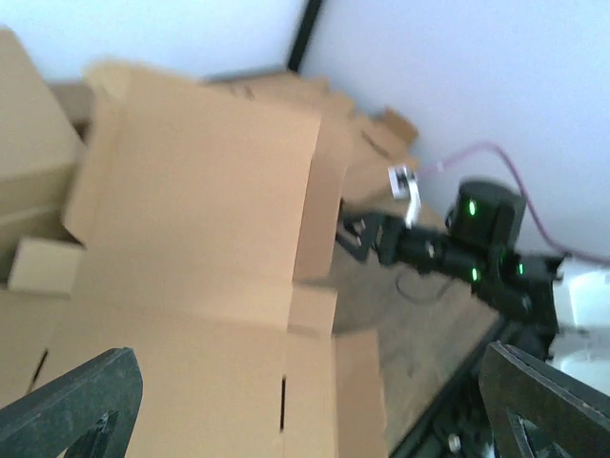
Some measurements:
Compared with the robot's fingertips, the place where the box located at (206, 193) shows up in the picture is higher.
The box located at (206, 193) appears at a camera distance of 43.7 centimeters.
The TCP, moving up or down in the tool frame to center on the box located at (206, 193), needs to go 7.1 centimeters down.
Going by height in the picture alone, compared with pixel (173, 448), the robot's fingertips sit higher.
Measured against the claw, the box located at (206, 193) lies left.
